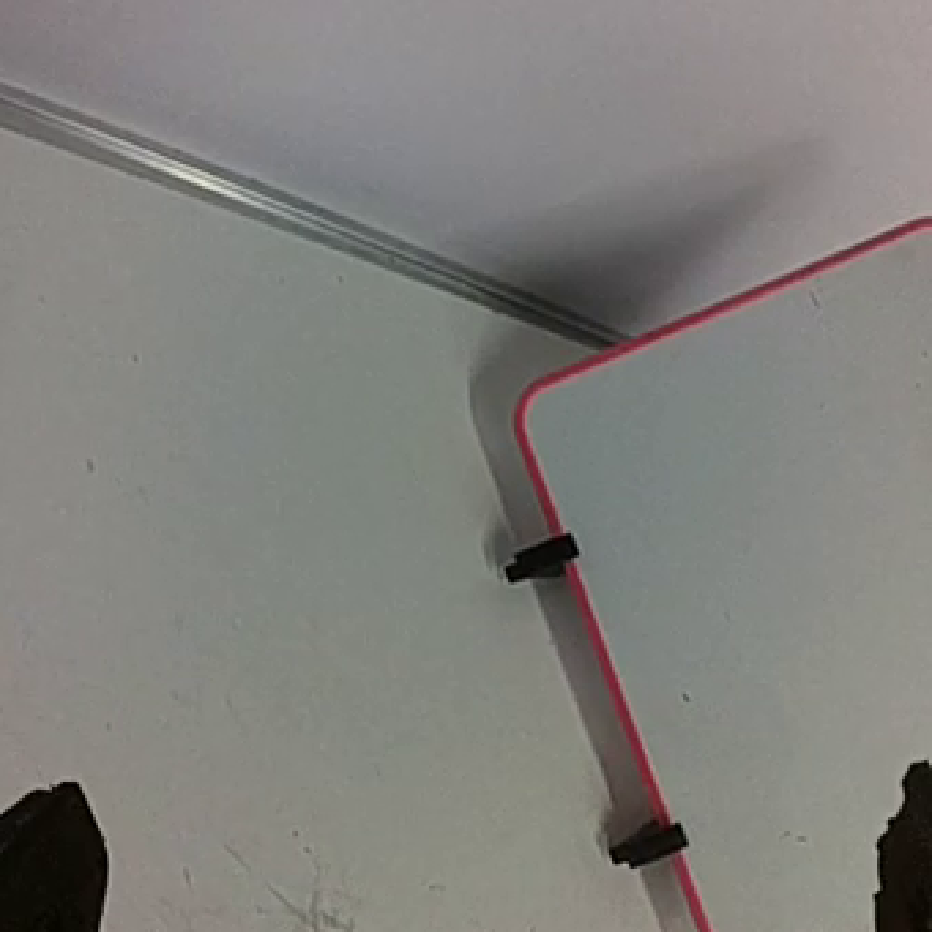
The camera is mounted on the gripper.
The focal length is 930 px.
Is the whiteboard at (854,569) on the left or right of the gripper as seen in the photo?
right

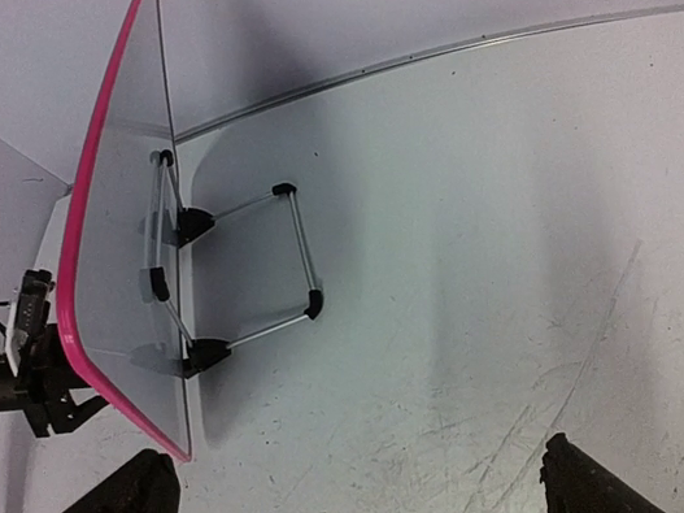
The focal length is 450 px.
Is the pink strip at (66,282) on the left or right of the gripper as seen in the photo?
left

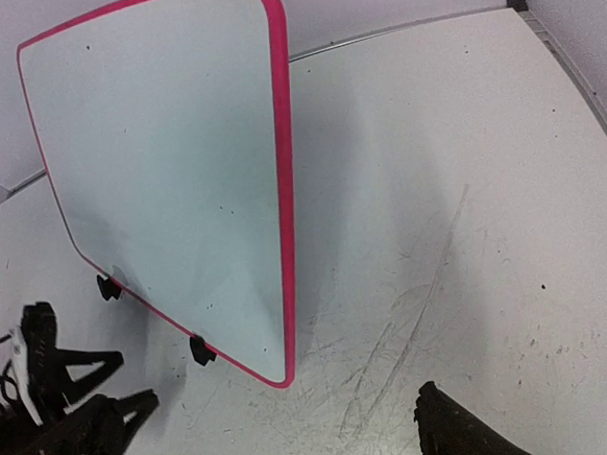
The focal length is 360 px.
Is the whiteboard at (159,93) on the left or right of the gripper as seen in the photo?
left

